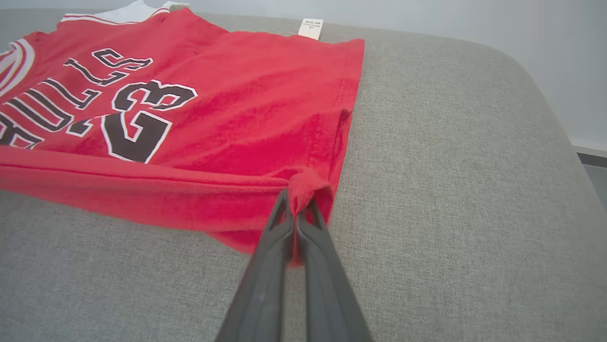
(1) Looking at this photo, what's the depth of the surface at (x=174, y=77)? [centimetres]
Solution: 23.2 cm.
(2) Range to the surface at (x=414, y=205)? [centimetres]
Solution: 17.3 cm.
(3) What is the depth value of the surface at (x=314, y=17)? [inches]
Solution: 17.4 in.
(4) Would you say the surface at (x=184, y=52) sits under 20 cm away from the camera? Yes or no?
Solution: No.
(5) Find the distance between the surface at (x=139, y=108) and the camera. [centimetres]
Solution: 20.8 cm.
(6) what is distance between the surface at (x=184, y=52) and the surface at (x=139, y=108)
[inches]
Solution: 3.5 in.
